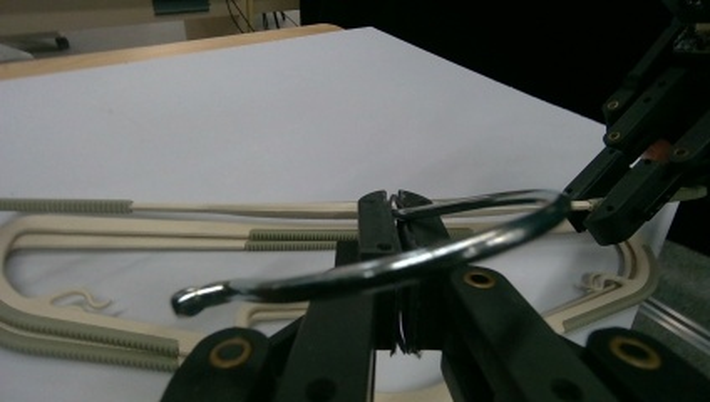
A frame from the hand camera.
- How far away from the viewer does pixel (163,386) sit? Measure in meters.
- Approximately 0.159 m
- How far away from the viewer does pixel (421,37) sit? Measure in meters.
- Approximately 1.143 m
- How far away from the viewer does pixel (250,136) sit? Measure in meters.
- Approximately 0.318 m
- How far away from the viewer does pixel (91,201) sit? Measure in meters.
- Approximately 0.232 m
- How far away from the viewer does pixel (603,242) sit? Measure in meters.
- Approximately 0.169 m
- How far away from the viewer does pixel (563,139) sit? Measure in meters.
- Approximately 0.399 m
